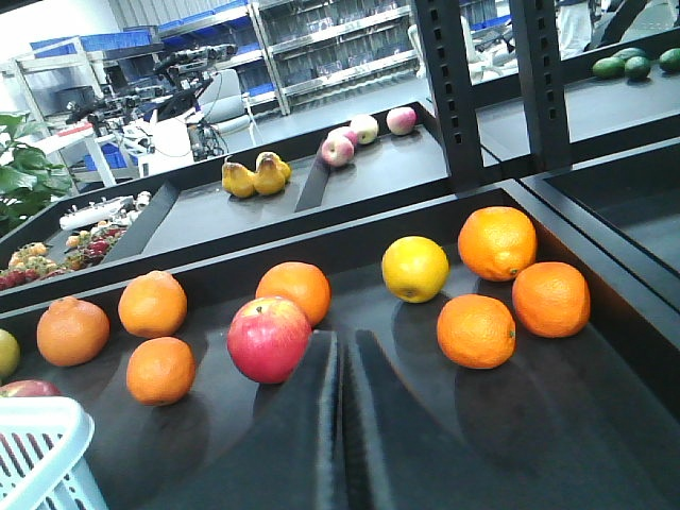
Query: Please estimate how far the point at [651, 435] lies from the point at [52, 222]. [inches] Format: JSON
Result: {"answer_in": 62.0}
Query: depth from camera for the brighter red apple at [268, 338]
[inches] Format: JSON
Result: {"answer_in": 21.1}
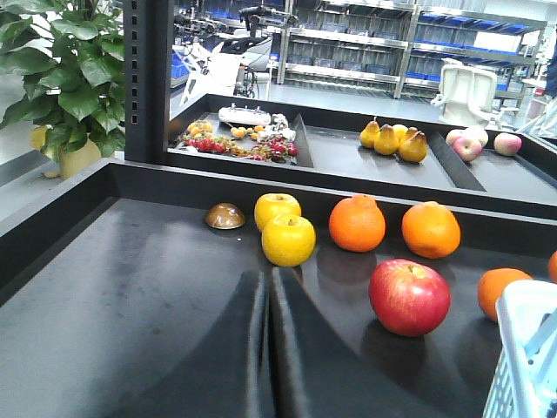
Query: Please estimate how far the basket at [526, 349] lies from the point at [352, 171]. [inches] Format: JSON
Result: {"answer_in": 35.9}
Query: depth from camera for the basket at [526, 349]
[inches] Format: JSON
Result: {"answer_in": 13.3}
